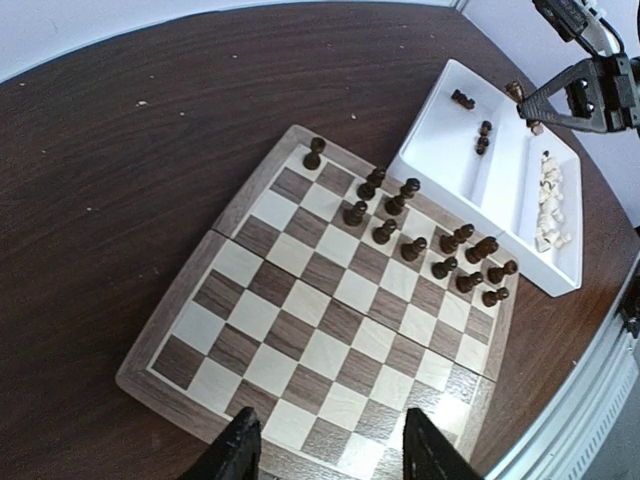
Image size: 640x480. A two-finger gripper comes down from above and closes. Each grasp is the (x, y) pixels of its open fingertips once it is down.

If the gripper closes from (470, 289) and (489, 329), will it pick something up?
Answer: No

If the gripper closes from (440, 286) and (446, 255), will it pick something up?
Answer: Yes

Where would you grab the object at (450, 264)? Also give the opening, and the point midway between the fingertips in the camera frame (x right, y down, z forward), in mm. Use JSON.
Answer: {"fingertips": [[429, 249], [450, 290]], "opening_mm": 42, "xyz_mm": [100, 18, 294]}

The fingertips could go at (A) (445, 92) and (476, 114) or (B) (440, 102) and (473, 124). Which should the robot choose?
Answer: A

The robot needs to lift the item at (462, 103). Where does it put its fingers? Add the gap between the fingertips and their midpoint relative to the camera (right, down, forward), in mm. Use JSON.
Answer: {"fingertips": [[441, 92], [479, 115]], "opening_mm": 69, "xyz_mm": [200, -222, 455]}

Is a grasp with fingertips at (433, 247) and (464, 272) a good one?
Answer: No

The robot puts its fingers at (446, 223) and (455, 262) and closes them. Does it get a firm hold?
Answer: Yes

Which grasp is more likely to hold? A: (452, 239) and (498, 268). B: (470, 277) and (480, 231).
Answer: B

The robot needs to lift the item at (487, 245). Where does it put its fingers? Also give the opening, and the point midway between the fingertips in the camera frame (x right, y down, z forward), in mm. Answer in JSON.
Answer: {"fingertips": [[474, 269], [478, 238]], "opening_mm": 36, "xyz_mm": [144, 4, 309]}

